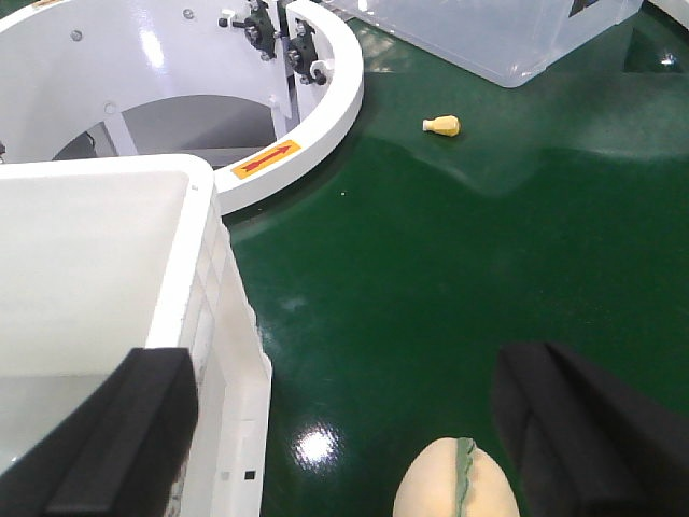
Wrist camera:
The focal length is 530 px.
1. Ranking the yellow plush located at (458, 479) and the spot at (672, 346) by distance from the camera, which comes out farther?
The spot at (672, 346).
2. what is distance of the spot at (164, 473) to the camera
9.3 cm.
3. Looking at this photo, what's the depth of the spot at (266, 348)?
48.2 cm.
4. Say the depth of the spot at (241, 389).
42.9 cm.
